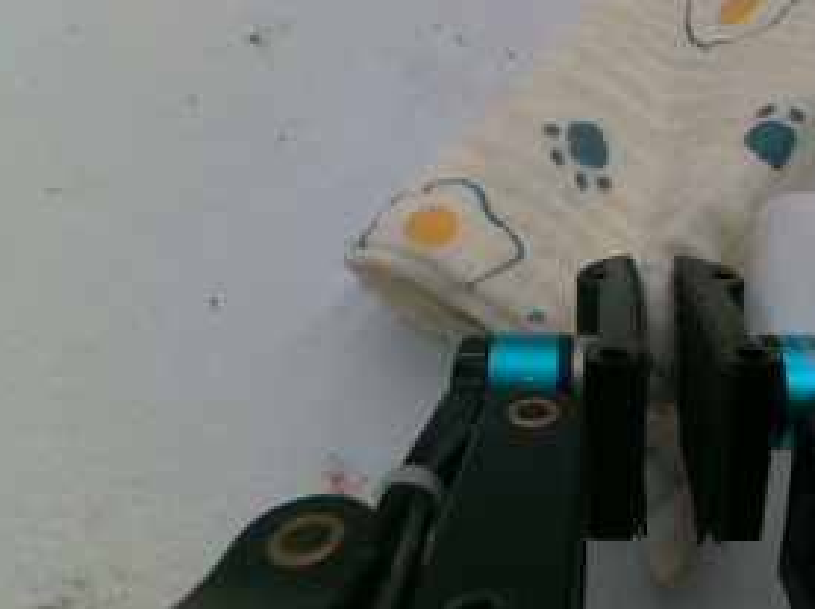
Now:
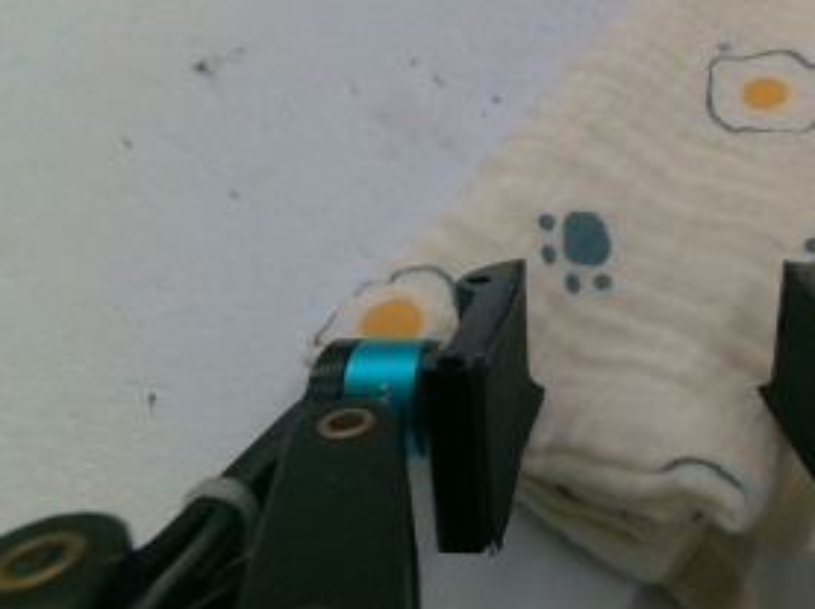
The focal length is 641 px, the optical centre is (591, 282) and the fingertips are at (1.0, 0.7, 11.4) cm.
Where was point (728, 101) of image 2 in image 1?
[703, 23]
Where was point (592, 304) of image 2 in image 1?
[599, 201]
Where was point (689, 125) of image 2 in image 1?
[670, 50]
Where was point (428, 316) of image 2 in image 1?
[462, 218]
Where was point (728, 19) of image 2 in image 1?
out of view
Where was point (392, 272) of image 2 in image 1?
[425, 184]
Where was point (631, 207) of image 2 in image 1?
[623, 120]
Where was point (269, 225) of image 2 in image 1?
[312, 163]
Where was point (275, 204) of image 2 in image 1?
[316, 146]
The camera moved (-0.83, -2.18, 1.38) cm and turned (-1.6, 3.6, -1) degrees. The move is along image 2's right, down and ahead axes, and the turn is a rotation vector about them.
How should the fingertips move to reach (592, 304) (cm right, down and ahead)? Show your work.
Match in image 1: (599, 201)
Lens distortion: small
With the camera's turn undone = (599, 201) rotated by (1.6, -3.6, 1) degrees = (560, 182)
Shift in y = 182 - 304 = -122 px
Pixels from centre = 182 - 282 = -100 px
Depth = (focal length * move down - pixels from centre * move ahead) / shift = (641 * (-2.18) - (-100) * 1.38) / (-122) = (-1397.38 - (-138)) / (-122) = -1259.38 / (-122) = 10.3 cm
Right of the camera = (x - centre x) * depth / focal length = (592 - 591) * 10.3 / 641 = 0.0 cm
Down from the camera = (y - centre y) * depth / focal length = (304 - 282) * 10.3 / 641 = 0.4 cm
Offset = (right, down, depth) - fingertips = (0.0, 0.4, 10.3) - (1.0, 0.7, 11.4) = (-1.0, -0.3, -1.1) cm
Between the fingers? yes
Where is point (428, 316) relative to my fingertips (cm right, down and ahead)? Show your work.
Match in image 1: (462, 218)
Lens distortion: small
With the camera's turn undone = (462, 218) rotated by (1.6, -3.6, 1) degrees = (420, 196)
Shift in y = 196 - 316 = -120 px
Pixels from centre = 196 - 282 = -86 px
Depth = (focal length * move down - pixels from centre * move ahead) / shift = (641 * (-2.18) - (-86) * 1.38) / (-120) = (-1397.38 - (-118.68)) / (-120) = -1278.7 / (-120) = 10.7 cm
Right of the camera = (x - centre x) * depth / focal length = (428 - 591) * 10.7 / 641 = -2.7 cm
Down from the camera = (y - centre y) * depth / focal length = (316 - 282) * 10.7 / 641 = 0.6 cm
Offset = (right, down, depth) - fingertips = (-2.7, 0.6, 10.7) - (1.0, 0.7, 11.4) = (-3.7, -0.1, -0.7) cm
Between the fingers? maybe
